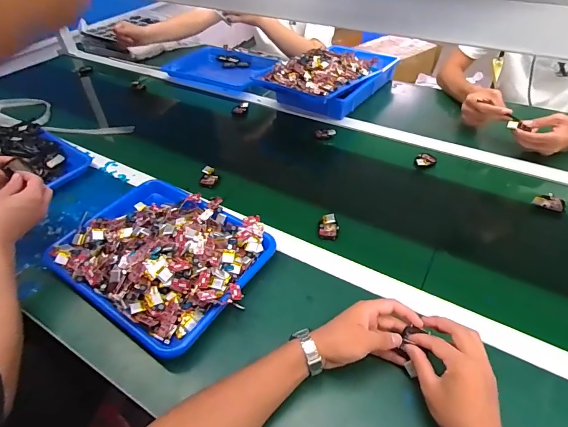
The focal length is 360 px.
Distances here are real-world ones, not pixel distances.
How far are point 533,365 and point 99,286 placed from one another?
23.73 inches

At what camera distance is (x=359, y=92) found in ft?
3.017

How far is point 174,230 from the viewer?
1.941ft

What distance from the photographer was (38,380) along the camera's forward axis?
534 mm

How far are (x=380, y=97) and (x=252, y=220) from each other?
67.2cm

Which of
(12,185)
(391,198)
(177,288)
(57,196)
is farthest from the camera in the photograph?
(391,198)

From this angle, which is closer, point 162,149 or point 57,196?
point 57,196

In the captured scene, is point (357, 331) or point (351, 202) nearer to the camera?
point (357, 331)

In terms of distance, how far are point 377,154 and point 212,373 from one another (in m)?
0.608

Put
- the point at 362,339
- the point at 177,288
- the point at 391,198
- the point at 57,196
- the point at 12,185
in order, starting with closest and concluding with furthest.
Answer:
the point at 362,339 < the point at 177,288 < the point at 12,185 < the point at 57,196 < the point at 391,198

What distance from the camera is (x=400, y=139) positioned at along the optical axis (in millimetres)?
845

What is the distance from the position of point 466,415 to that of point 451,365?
47 millimetres

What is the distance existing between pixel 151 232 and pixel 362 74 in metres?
0.655

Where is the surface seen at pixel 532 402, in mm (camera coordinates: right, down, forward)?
(305, 231, 432)

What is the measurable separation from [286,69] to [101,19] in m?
0.909

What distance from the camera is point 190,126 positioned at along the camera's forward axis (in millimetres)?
1309

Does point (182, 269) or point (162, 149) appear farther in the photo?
point (162, 149)

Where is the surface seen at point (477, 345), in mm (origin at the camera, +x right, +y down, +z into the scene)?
(220, 150, 403)

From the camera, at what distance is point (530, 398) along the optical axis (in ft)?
1.429

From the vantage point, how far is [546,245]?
3.513 feet

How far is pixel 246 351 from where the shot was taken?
497 millimetres

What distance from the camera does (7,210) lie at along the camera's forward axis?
1.840 ft

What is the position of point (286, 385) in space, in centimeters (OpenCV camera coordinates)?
(0.3, 20.2, 42.3)
